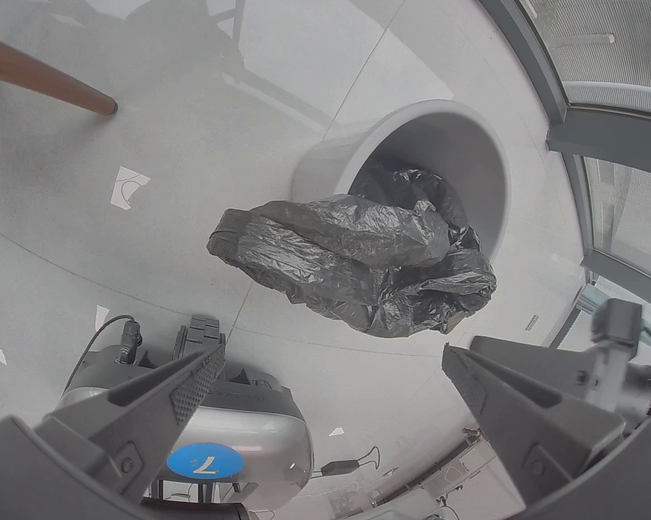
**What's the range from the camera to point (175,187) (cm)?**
31 centimeters

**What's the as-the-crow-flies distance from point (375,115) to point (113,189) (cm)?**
45 centimeters

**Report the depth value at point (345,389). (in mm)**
659 millimeters

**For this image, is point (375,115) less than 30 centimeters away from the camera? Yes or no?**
no

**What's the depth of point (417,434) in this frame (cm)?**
119 centimeters

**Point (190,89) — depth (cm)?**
25 centimeters

